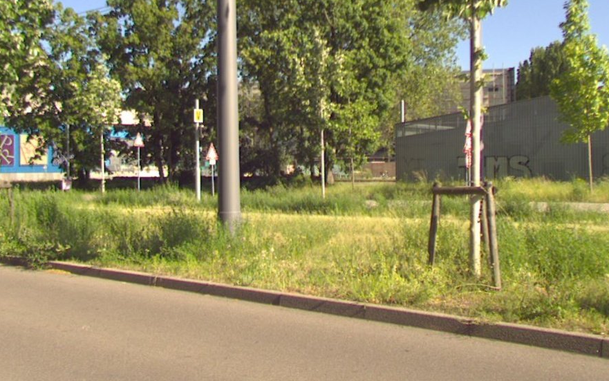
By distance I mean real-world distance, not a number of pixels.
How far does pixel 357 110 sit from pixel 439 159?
27.4 feet

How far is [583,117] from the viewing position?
1230 inches

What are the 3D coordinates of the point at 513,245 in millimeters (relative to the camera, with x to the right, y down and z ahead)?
(2594, 662, 8896)

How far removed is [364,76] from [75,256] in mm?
33974

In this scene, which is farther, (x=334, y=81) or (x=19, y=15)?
(x=334, y=81)

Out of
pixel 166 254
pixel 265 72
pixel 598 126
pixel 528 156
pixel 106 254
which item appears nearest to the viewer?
pixel 166 254

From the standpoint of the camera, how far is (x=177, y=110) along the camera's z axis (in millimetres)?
49776

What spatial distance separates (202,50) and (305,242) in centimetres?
4239

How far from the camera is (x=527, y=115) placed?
39.2 meters

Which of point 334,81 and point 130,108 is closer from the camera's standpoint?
point 334,81

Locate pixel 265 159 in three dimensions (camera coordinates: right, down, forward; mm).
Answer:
(-2903, -2163, 49486)

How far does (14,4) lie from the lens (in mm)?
13064

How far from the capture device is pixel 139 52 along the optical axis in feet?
161

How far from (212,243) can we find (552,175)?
1275 inches

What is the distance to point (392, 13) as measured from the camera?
49.2 metres

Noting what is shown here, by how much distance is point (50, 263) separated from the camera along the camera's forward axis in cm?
960

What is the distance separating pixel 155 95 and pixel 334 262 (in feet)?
133

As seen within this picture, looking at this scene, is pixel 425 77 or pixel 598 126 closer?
pixel 598 126

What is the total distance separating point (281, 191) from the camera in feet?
75.9

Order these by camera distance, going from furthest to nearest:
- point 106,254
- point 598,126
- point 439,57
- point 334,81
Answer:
point 439,57 > point 598,126 > point 334,81 > point 106,254

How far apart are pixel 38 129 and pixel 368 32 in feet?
80.0

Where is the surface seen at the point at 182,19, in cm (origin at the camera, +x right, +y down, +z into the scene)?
(-976, -1329, 5385)

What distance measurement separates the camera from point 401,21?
48825 millimetres
